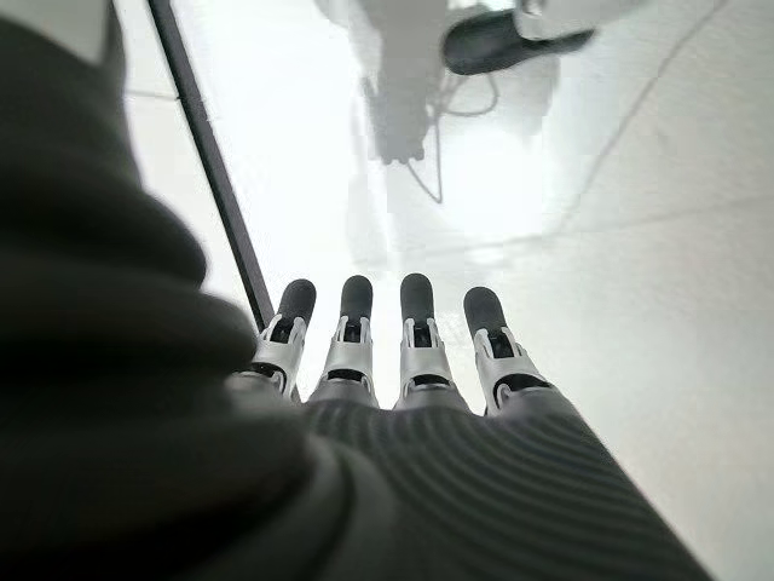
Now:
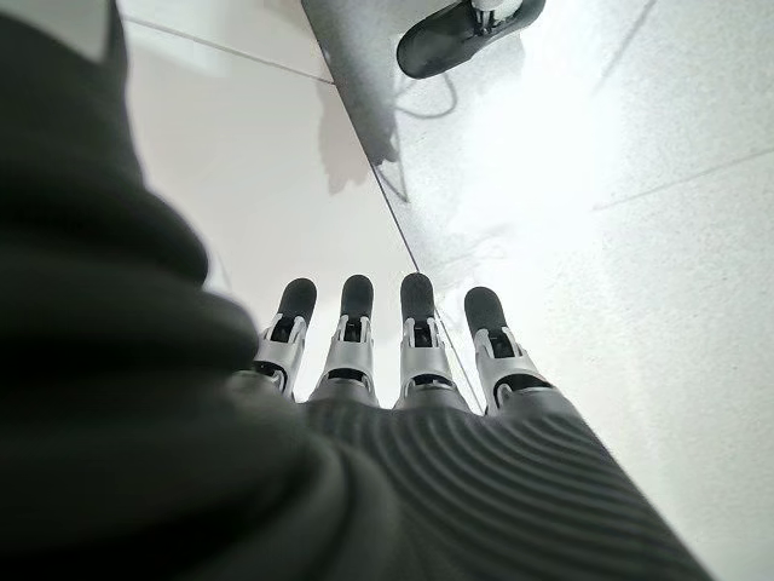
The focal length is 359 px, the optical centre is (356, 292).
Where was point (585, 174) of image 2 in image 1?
[398, 225]
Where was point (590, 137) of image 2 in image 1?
[403, 194]
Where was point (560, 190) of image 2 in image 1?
[379, 234]
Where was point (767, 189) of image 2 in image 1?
[538, 264]
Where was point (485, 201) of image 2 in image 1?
[322, 231]
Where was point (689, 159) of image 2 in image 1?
[477, 228]
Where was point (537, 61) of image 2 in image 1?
[364, 119]
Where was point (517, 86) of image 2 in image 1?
[347, 137]
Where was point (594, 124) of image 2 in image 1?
[406, 183]
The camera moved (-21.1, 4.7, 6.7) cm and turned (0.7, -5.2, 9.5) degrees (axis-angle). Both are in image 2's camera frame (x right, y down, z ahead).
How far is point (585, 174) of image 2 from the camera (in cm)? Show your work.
Match in image 1: (398, 225)
Lens distortion: small
With the camera's turn undone = (398, 225) rotated by (-0.7, 5.2, -9.5) degrees = (420, 220)
Disparity in x = 420 − 585 = -165 px
Pixels from centre = 420 − 356 = 64 px
Depth = (focal length × move right − pixels from centre × move ahead) / disparity = (359 × (-21.1) − 64 × 6.7) / (-165) = (-7574.9 − 428.8) / (-165) = -8003.7 / (-165) = 48.5 cm
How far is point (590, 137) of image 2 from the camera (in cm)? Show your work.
Match in image 1: (403, 194)
Lens distortion: small
With the camera's turn undone = (403, 194) rotated by (-0.7, 5.2, -9.5) degrees = (419, 188)
Disparity in x = 419 − 590 = -171 px
Pixels from centre = 419 − 356 = 63 px
Depth = (focal length × move right − pixels from centre × move ahead) / disparity = (359 × (-21.1) − 63 × 6.7) / (-171) = (-7574.9 − 422.1) / (-171) = -7997 / (-171) = 46.8 cm
